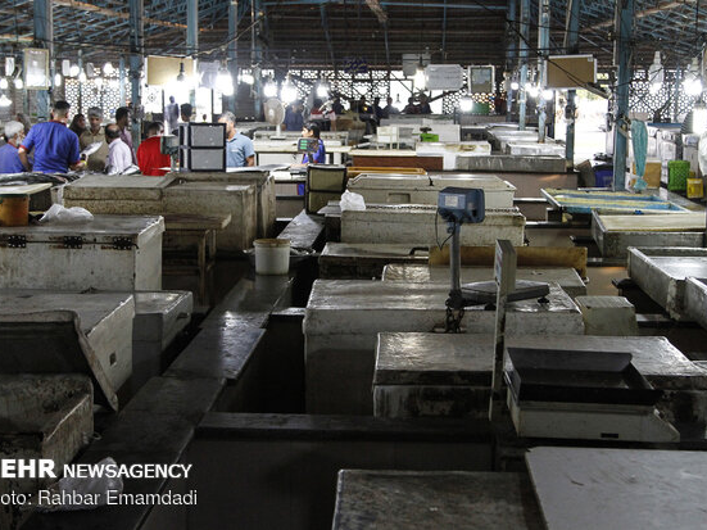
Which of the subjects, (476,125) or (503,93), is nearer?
(476,125)

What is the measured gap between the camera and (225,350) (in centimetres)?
488

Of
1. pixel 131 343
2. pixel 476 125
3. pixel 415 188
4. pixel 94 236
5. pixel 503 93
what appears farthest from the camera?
pixel 503 93

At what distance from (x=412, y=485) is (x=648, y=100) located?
37.2 meters

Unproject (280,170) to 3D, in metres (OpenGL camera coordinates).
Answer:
(-1.01, 1.31, -12.18)

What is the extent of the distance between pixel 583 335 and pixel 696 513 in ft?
5.96

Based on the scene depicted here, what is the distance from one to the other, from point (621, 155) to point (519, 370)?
9.67 metres

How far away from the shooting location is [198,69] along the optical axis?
646 inches

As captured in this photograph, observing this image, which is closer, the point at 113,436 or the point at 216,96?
the point at 113,436

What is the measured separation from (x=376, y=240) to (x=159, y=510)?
4.10 metres

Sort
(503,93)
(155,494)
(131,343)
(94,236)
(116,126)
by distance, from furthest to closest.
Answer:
(503,93)
(116,126)
(94,236)
(131,343)
(155,494)

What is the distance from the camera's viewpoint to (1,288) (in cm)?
524

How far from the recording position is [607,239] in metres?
7.72

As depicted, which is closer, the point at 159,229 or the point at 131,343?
the point at 131,343

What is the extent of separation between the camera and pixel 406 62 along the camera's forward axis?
2485cm

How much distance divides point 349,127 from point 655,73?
752 cm

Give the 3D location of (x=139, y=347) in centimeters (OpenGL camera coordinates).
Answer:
(-118, -45, -487)

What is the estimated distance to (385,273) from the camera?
17.6ft

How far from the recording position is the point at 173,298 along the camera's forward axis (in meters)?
5.20

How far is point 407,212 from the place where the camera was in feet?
22.8

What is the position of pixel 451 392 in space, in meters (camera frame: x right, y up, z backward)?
(0.40, -0.52, -3.62)

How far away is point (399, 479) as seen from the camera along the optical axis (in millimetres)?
2805

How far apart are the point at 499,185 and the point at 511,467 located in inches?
223
